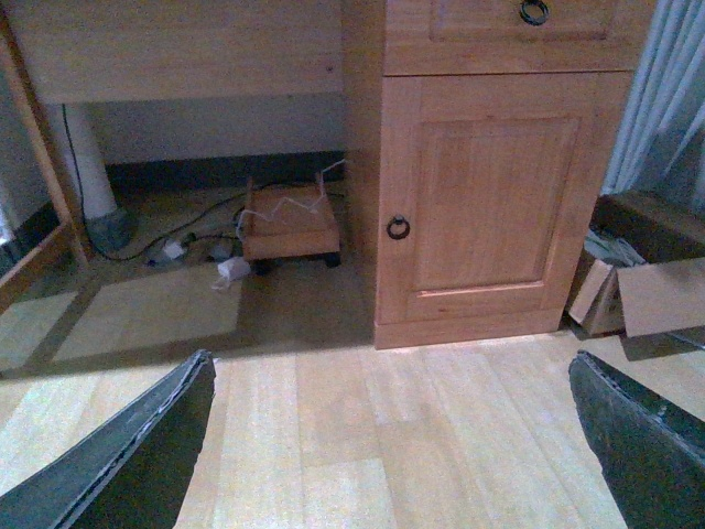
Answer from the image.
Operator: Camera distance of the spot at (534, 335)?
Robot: about 95.3 cm
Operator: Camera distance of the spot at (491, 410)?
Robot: about 78.8 cm
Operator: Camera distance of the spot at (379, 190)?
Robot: about 74.5 cm
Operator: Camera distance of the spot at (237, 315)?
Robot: about 105.4 cm
